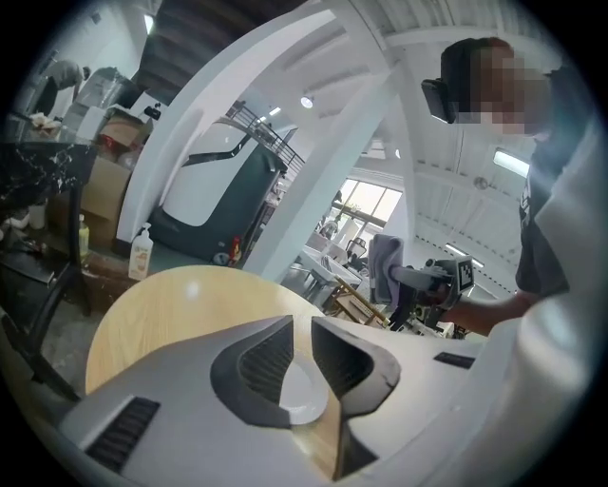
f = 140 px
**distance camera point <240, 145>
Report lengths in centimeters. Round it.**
80 centimeters

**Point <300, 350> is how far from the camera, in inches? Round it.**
11 inches

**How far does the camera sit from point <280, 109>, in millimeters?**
4636 millimeters

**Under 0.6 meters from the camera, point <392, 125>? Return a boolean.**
false

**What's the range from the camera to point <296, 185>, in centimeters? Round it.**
90 centimeters

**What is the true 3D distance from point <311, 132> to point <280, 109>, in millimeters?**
1622 millimeters

